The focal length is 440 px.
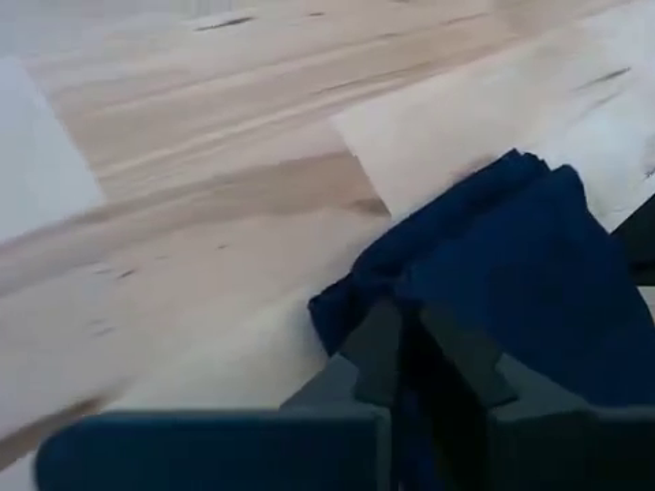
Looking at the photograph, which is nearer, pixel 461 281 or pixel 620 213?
pixel 461 281

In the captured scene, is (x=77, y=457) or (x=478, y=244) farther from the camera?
(x=478, y=244)

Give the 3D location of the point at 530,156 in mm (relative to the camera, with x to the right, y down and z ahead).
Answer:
(84, -37, 176)

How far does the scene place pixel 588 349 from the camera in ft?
0.524

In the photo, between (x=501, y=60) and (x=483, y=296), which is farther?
(x=501, y=60)

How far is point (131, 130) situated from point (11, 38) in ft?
0.120

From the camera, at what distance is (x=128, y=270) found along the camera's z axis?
0.118 metres

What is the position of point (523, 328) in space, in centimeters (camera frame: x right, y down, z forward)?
(7.0, 3.0, 15.3)

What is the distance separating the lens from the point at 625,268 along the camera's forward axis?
167mm

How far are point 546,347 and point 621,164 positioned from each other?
0.118 metres

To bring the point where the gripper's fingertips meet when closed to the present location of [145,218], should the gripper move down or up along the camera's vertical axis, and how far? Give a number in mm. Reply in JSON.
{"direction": "up", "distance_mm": 26}

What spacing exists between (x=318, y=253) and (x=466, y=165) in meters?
0.074

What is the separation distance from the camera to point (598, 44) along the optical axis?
9.16 inches

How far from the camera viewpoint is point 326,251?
5.52 inches

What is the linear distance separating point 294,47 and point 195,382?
11.4 cm

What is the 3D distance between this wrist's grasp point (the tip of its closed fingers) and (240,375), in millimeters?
48

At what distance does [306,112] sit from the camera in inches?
5.93

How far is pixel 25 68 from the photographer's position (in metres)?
0.122

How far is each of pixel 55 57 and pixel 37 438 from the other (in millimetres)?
97

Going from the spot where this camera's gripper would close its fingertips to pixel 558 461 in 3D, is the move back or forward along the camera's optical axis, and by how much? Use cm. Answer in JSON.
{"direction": "back", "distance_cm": 6.8}

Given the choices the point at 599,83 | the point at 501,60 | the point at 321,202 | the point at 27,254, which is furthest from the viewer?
the point at 599,83

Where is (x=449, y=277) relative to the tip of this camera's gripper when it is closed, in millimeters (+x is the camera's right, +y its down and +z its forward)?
(22, -8, 38)

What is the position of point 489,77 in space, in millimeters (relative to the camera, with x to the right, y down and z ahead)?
(72, -75, 191)

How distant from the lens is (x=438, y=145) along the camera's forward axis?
16.9cm

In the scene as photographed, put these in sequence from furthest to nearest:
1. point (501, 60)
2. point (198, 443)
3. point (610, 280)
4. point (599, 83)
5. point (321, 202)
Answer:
1. point (599, 83)
2. point (501, 60)
3. point (610, 280)
4. point (321, 202)
5. point (198, 443)

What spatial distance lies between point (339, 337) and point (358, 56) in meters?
0.105

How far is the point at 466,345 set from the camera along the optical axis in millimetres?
75
